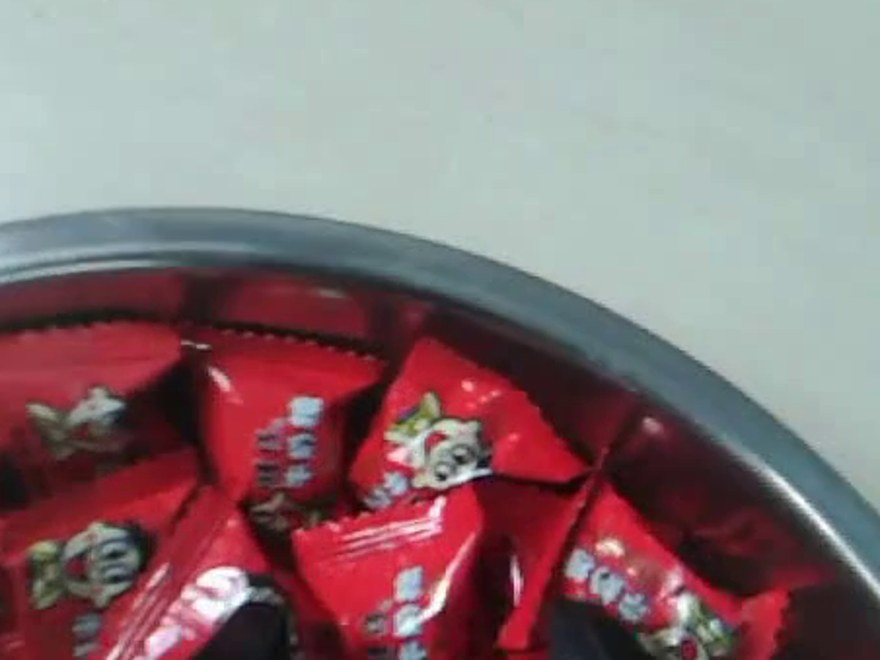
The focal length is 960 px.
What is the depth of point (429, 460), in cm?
13.3
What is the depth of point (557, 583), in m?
0.128
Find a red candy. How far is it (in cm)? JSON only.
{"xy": [61, 390], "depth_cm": 12.6}
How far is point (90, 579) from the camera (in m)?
0.130
